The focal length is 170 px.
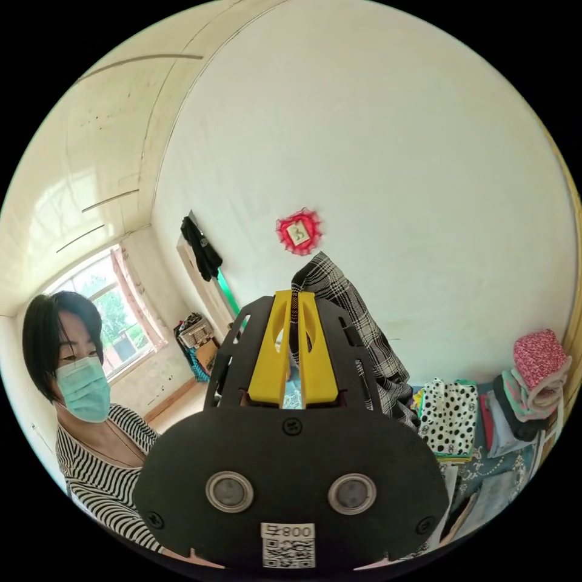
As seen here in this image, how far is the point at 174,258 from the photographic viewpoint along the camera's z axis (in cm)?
216.2

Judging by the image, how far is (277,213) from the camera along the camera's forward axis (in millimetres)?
828

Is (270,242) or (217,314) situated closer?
(270,242)

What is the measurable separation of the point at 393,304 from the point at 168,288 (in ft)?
10.704

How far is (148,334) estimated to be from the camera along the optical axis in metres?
2.210

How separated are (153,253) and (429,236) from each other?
3640mm

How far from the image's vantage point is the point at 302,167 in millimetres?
637

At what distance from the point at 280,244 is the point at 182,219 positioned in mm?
1360

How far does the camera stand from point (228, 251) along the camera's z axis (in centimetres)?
123.0

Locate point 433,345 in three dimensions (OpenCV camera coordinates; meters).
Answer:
(0.701, 0.240, 0.652)

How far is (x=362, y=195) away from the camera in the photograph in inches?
22.43

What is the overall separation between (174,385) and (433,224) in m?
3.807

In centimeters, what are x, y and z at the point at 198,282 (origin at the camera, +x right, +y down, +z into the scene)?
(-128.5, -19.1, 209.0)

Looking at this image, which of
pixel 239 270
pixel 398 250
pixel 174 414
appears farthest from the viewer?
pixel 174 414

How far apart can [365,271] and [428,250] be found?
0.291 meters

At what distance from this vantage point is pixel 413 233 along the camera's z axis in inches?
20.69

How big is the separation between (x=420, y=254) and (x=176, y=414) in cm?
351.1

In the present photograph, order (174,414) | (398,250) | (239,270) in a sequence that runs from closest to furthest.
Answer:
(398,250), (239,270), (174,414)

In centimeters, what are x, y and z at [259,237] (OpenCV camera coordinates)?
(-20.3, -35.9, 97.8)

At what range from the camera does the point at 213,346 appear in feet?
8.014

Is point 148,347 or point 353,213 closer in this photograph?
point 353,213

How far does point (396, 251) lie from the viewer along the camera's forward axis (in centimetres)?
60.0

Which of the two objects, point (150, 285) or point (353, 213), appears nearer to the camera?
point (353, 213)
